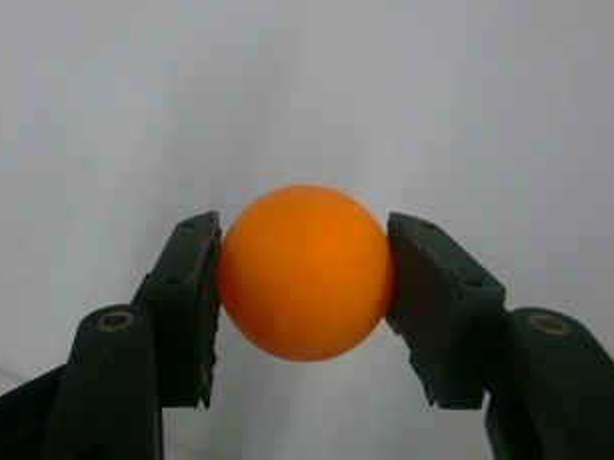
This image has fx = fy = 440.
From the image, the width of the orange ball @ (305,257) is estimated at 3.4 cm.
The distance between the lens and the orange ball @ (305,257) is 7.6 cm.
